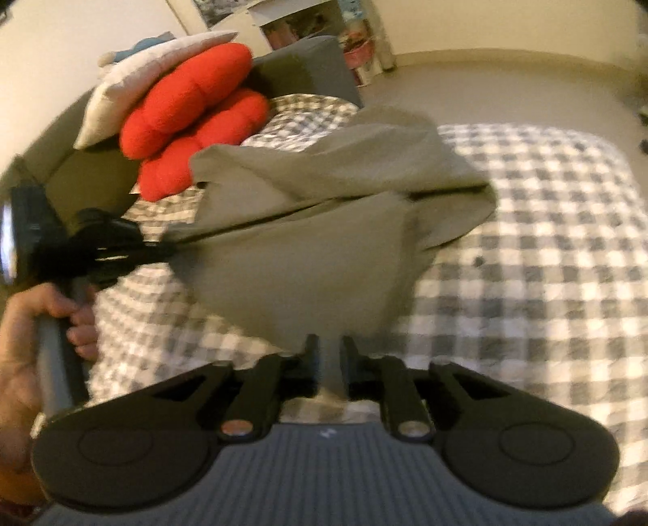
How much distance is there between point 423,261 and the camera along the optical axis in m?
0.215

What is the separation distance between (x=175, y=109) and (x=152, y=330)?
1.249ft

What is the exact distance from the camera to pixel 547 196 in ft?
0.684

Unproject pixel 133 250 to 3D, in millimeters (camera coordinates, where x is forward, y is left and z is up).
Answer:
(213, 161, 16)

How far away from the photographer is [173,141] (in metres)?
0.501

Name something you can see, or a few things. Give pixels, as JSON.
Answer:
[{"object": "garment", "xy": [307, 251]}]

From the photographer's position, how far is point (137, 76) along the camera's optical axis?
1.271 feet

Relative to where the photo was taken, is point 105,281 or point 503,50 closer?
point 105,281

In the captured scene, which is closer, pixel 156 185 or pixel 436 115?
pixel 156 185

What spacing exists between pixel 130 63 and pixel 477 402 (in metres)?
0.668

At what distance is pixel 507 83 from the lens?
1034 millimetres

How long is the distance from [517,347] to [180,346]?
0.306 metres

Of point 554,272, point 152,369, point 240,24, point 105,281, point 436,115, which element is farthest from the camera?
point 436,115

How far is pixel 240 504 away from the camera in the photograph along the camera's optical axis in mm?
35

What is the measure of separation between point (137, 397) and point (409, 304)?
0.178 meters

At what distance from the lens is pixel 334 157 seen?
253 mm

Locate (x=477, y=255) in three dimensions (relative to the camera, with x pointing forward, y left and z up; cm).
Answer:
(20.3, -11.2, 1.0)

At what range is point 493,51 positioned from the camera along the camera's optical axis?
1.186 meters
